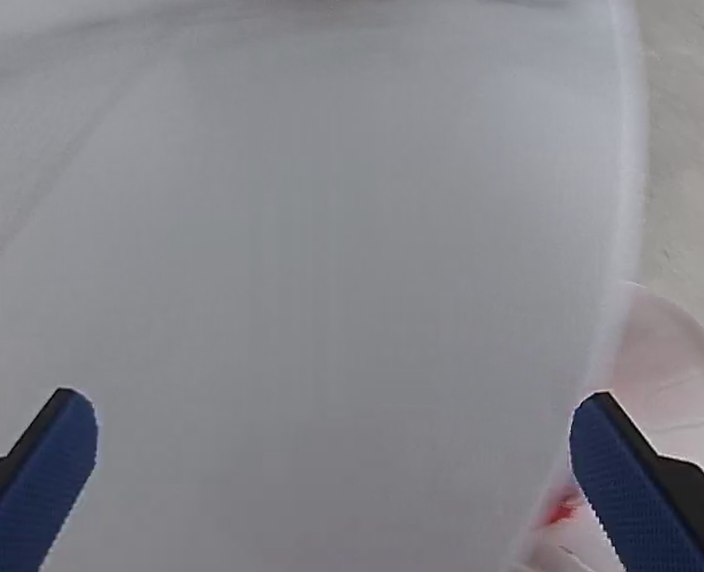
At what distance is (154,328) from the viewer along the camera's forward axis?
0.758 feet

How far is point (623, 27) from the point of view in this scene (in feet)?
0.910

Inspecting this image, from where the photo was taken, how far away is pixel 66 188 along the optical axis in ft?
0.811

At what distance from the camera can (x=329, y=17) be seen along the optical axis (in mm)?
274

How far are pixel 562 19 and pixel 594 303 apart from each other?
0.146 meters

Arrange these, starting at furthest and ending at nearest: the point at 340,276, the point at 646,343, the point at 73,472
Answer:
the point at 646,343 > the point at 340,276 > the point at 73,472

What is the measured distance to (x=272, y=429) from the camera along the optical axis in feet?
0.726

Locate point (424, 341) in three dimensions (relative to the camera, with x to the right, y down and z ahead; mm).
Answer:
(27, 21, 232)

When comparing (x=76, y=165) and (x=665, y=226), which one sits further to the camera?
(x=665, y=226)

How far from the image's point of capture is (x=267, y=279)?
237mm

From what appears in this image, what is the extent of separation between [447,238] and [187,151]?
0.115 m

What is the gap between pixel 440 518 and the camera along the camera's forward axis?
0.213 meters

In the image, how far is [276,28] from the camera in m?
0.271

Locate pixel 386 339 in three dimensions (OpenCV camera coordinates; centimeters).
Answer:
(1.3, 2.0, 23.2)

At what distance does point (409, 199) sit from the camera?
9.75 inches

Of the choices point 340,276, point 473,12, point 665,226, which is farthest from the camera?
point 665,226

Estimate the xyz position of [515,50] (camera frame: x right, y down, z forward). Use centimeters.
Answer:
(7.8, -11.0, 27.0)

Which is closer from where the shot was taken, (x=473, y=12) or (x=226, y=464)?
(x=226, y=464)

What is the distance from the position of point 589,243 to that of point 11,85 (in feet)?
0.927

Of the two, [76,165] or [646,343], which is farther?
[646,343]

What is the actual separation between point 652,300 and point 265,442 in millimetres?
379

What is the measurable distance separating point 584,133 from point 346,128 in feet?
0.353

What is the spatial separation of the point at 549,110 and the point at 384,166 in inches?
3.24
